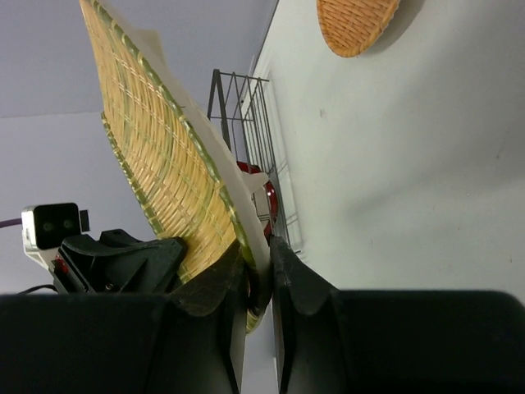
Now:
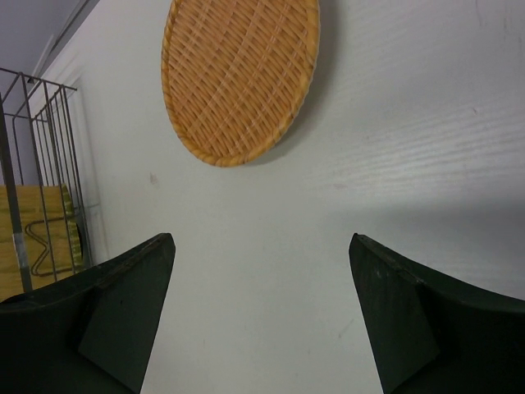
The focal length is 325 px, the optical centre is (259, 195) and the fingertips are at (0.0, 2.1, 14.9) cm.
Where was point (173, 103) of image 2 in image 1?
[327, 28]
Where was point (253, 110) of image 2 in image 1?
out of view
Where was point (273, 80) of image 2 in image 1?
out of view
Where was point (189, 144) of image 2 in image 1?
[340, 50]
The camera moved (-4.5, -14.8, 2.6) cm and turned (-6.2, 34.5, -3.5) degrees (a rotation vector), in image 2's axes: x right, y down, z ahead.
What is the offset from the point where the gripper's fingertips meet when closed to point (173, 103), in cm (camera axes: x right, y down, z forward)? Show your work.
Same point in image 1: (327, 28)
Lens distortion: small
Without the rotation = (327, 28) rotated by (6.2, -34.5, 3.5) degrees = (134, -32)
Parallax in y = -32 - 103 = -135 px
Pixels from centre = -32 - 195 = -227 px
Depth = (focal length * move down - pixels from centre * move ahead) / parallax = (325 * (-14.8) - (-227) * 2.6) / (-135) = (-4810 - (-590.2)) / (-135) = -4219.8 / (-135) = 31.3 cm
Right of the camera ≈ -8.4 cm
Down from the camera ≈ -9.0 cm
From the fingertips = (right, down, depth) - fingertips = (-8.4, -9.0, 31.3) - (0.0, 2.1, 14.9) = (-8.4, -11.1, 16.4) cm
Between the fingers? no
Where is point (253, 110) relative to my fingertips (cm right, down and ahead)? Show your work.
Same point in image 1: out of view, so can't triangulate
Depth by eye ≈ 25.2 cm
Right of the camera = (x - centre x) * depth / focal length = (253 - 259) * 25.2 / 325 = -0.5 cm
Down from the camera = (y - centre y) * depth / focal length = (110 - 195) * 25.2 / 325 = -6.6 cm
From the fingertips = (right, down, depth) - fingertips = (-0.5, -6.6, 25.2) - (0.0, 2.1, 14.9) = (-0.5, -8.7, 10.3) cm
Between the fingers? no
